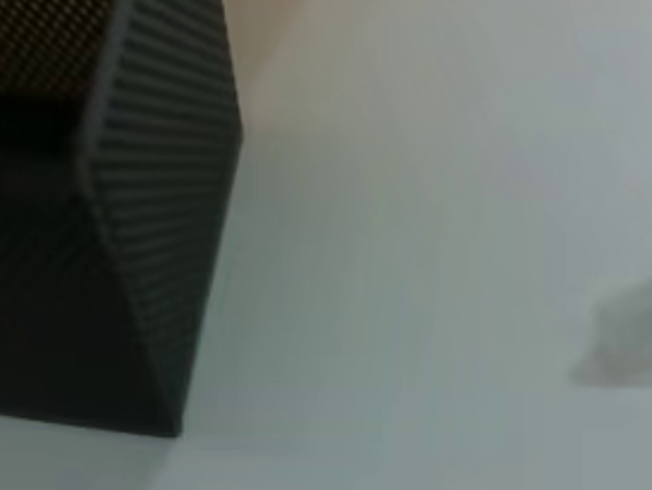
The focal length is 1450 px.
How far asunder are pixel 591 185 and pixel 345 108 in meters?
0.054

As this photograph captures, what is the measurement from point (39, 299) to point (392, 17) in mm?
127

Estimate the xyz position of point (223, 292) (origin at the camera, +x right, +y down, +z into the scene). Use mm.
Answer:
(-21, 10, 299)

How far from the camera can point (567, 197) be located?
30.5 centimetres

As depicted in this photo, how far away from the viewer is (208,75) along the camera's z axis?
0.269 m

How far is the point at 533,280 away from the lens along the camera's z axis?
296mm

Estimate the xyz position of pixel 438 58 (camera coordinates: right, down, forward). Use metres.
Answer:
(0.024, -0.040, 0.322)

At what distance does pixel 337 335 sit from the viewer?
0.960 feet

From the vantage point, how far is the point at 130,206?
222 mm

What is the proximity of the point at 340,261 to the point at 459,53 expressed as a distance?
2.20 inches

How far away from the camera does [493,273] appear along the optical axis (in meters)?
0.297

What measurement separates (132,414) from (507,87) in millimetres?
109

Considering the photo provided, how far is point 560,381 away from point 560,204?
3.9 cm

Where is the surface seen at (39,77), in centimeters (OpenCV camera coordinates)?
(-6.1, -3.6, 30.8)

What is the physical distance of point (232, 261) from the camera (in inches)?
11.88

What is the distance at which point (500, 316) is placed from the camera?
29.3 centimetres

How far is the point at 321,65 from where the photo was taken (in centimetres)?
32.3

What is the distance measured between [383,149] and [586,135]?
42 mm
